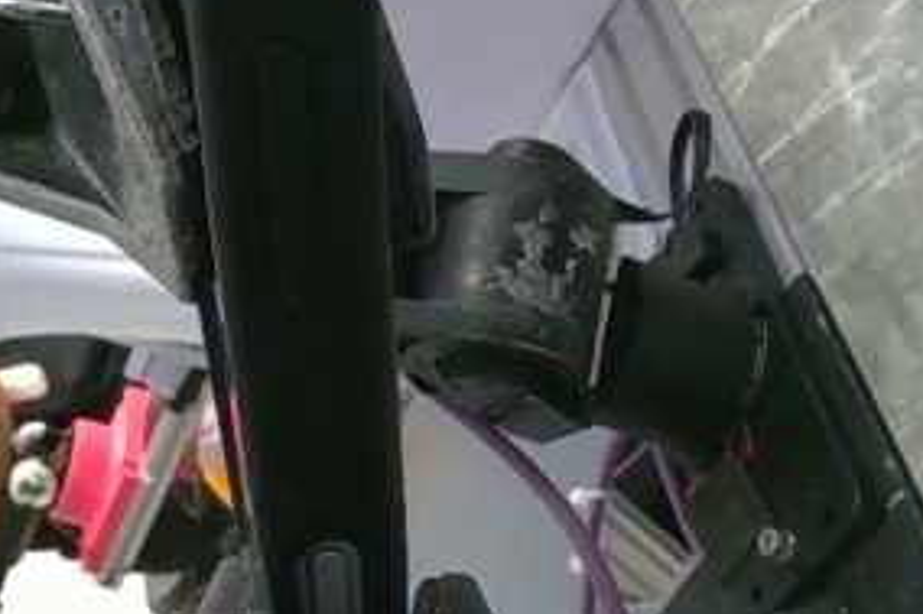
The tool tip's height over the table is 10in.
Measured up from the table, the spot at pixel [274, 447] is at 11in.
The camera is 12in above the table.
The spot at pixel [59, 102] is 11in above the table.
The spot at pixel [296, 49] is 11in above the table.
